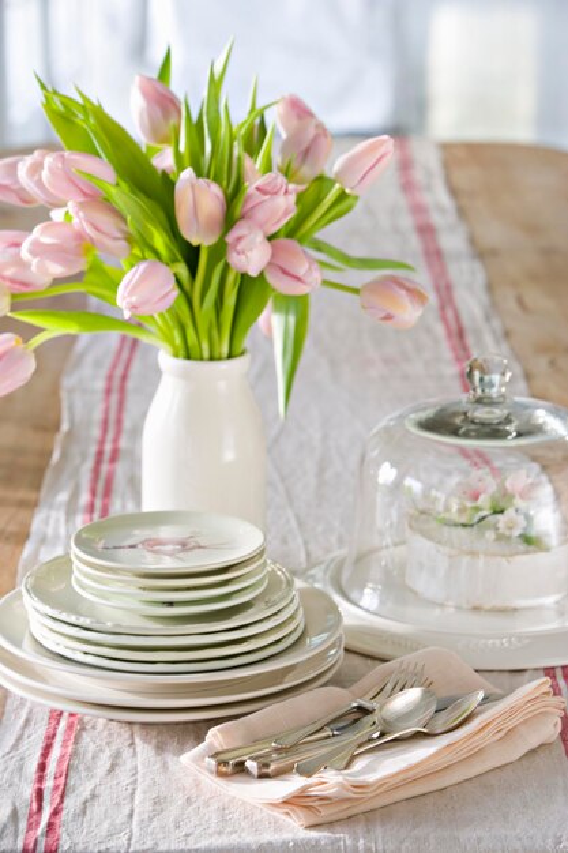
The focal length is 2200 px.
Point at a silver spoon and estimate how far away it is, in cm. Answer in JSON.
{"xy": [401, 732], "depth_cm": 161.2}
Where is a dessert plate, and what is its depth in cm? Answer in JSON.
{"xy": [169, 652], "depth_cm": 168.3}
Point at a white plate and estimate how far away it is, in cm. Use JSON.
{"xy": [165, 641], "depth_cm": 167.6}
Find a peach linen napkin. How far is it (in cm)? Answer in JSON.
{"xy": [394, 758], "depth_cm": 158.1}
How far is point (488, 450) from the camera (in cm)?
191.4
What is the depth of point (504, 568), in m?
1.858
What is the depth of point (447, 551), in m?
1.876
